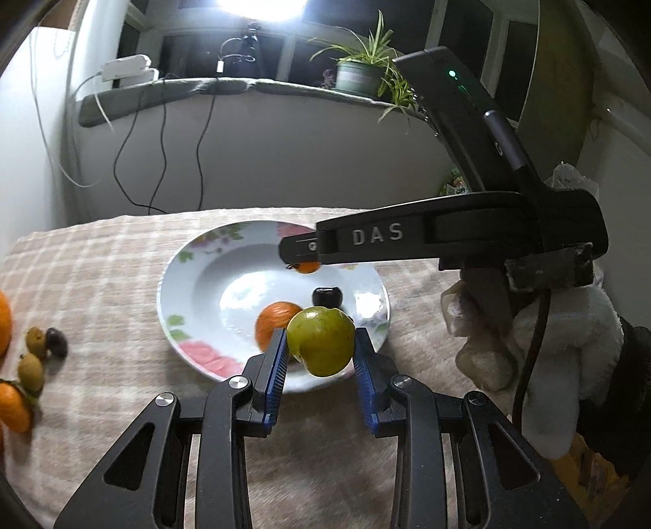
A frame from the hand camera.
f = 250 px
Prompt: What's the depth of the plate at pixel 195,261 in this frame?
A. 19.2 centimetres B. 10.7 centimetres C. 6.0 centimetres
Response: A

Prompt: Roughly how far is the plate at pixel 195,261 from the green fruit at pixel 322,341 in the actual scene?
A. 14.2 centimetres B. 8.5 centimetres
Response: A

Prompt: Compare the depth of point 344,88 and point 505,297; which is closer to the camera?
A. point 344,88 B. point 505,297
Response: B

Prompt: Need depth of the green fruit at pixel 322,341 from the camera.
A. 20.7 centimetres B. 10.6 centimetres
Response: B

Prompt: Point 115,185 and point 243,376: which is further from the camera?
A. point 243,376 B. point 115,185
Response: B

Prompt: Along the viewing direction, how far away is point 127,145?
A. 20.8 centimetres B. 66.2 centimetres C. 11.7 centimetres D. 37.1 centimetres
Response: D

